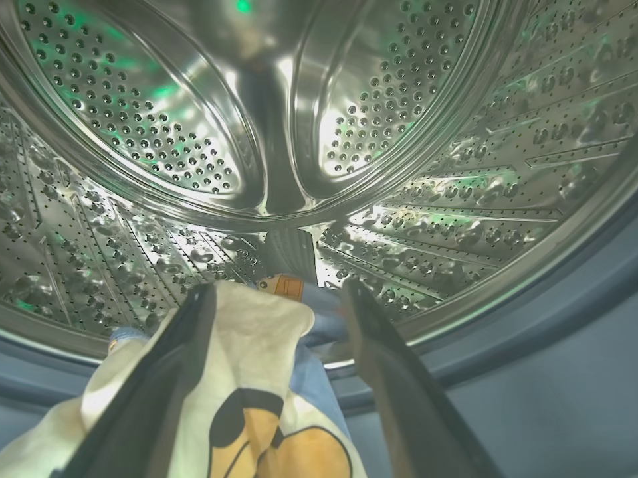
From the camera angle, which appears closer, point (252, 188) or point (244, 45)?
point (244, 45)

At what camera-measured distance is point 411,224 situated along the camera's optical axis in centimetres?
38.3

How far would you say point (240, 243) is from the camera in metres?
0.422

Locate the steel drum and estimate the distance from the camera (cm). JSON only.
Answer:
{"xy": [129, 99], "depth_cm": 33.7}

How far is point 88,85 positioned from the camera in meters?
0.316

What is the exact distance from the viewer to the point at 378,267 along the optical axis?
0.372m

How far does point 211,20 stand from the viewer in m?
0.288

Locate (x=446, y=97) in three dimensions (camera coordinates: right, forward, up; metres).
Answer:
(0.142, 0.369, 0.158)

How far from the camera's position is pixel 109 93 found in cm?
32.8

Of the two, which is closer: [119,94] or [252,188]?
[119,94]

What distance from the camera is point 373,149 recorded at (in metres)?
0.413

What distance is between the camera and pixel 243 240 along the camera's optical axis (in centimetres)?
42.7

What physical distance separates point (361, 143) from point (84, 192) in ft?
1.089

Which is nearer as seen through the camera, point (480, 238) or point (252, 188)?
point (480, 238)

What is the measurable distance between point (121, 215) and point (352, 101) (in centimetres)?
30.4

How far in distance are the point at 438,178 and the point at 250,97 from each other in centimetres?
23.0

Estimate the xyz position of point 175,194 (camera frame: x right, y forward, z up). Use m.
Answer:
(-0.191, 0.416, 0.060)
